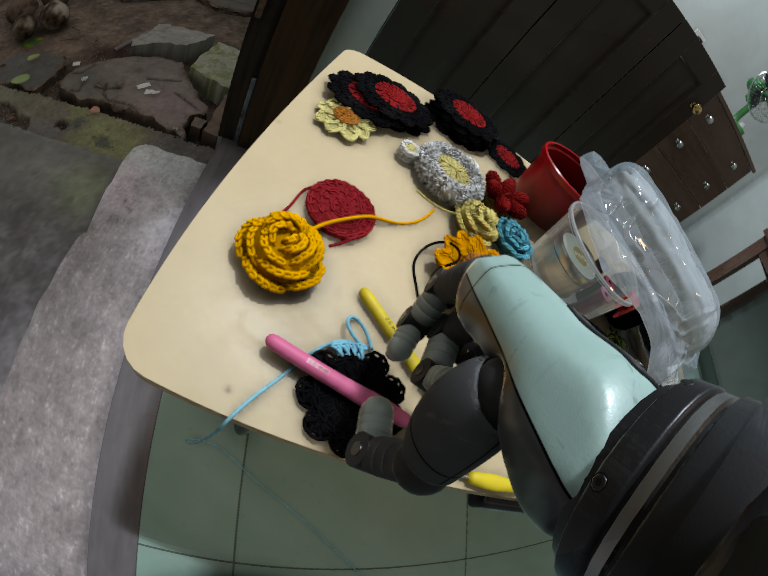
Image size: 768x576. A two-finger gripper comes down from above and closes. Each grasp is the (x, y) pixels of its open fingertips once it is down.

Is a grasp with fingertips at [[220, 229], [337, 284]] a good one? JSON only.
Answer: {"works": true}

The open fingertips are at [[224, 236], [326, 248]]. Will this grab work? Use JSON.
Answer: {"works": true}

